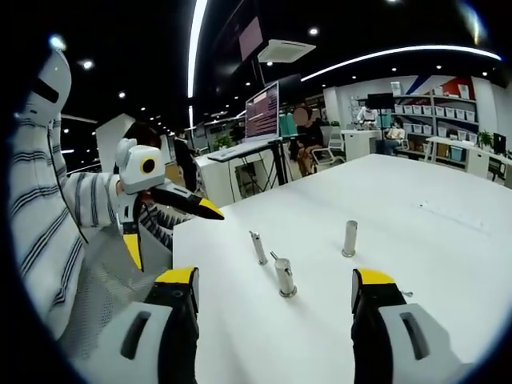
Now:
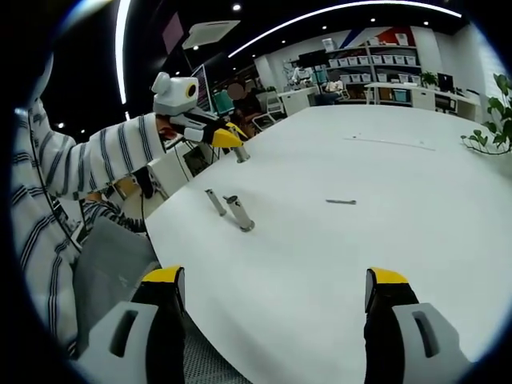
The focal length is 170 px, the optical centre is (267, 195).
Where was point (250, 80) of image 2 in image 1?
[317, 109]
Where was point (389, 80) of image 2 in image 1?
[448, 135]
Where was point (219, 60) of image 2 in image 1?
[293, 81]
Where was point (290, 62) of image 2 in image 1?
[357, 99]
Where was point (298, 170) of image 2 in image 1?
[359, 234]
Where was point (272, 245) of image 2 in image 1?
[310, 324]
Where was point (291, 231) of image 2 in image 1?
[336, 314]
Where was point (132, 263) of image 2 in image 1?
[145, 272]
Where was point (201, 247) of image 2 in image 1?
[227, 293]
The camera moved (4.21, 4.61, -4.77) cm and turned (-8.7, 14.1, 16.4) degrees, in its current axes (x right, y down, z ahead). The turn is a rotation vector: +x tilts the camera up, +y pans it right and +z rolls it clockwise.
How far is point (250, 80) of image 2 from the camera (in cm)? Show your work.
In image 1: (317, 109)
Lens distortion: too large to triangulate
Depth by eye ≈ 524.3 cm
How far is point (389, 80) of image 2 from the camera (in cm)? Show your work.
In image 1: (448, 135)
Lens distortion: too large to triangulate
Depth by eye ≈ 285.8 cm
